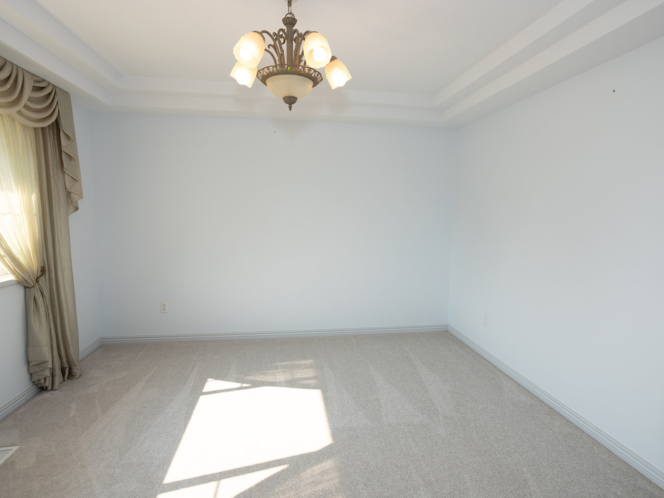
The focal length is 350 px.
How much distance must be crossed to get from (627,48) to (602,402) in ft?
7.32

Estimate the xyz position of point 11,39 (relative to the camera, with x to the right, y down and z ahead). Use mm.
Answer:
(-1942, -1268, 2182)

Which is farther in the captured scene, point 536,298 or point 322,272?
point 322,272

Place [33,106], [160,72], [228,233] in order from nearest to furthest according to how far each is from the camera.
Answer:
[33,106] < [160,72] < [228,233]

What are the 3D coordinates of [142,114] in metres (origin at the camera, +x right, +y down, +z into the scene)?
(-1.94, -1.38, 3.66)

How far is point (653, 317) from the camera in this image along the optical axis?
197 cm

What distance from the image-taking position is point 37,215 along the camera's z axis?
2.85 meters

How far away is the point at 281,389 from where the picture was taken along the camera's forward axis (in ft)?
9.74

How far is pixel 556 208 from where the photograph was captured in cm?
265

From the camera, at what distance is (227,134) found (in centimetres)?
379

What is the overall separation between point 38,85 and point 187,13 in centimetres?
141

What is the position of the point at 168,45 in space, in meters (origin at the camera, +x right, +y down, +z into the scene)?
(-1.20, -1.50, 2.61)

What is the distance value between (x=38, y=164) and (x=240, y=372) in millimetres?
2381

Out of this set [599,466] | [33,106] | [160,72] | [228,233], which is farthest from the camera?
[228,233]

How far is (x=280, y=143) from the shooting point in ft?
12.7

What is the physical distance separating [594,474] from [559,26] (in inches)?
103

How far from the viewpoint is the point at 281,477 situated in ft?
6.60

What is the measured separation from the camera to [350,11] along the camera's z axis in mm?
2115

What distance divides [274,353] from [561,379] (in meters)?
2.59

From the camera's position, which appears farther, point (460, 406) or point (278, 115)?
point (278, 115)

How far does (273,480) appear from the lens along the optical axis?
1.98 metres

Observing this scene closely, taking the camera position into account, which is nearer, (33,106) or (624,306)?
(624,306)

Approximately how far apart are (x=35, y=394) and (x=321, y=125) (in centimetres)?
354
